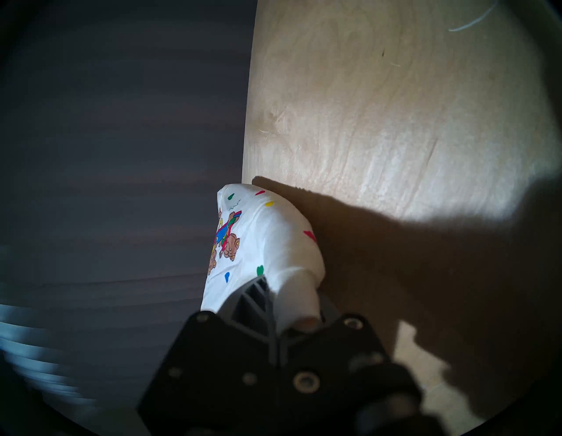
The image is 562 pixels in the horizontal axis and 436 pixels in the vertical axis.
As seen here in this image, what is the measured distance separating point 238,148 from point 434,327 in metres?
0.828

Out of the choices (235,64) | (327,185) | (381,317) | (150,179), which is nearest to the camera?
(381,317)

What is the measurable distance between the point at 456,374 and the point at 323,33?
18.5 cm

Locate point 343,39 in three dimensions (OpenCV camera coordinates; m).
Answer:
(0.036, -0.098, 0.103)

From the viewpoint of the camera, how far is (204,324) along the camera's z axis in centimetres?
7.2

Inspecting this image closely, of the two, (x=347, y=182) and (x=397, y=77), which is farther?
(x=347, y=182)

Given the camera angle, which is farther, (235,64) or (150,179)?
(150,179)

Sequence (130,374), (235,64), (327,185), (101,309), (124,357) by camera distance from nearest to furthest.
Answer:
(327,185), (235,64), (101,309), (124,357), (130,374)

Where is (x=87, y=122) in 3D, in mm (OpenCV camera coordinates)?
(-620, -309, 579)

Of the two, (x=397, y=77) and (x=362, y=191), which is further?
(x=362, y=191)

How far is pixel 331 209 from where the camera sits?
0.422 feet

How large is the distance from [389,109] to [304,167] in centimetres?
7.6

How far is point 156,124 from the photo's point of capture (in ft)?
2.200

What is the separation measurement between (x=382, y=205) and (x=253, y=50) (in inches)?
10.16

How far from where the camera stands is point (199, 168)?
31.42 inches

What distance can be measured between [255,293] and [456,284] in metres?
0.083

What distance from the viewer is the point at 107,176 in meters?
0.694

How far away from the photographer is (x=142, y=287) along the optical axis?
96.0 cm

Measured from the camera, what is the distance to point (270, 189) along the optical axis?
0.219 metres

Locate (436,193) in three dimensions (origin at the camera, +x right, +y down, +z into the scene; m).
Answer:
(0.057, -0.008, 0.071)

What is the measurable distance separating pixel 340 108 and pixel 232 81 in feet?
2.355

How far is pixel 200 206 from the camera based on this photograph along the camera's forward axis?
876mm

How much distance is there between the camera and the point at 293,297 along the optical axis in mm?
86
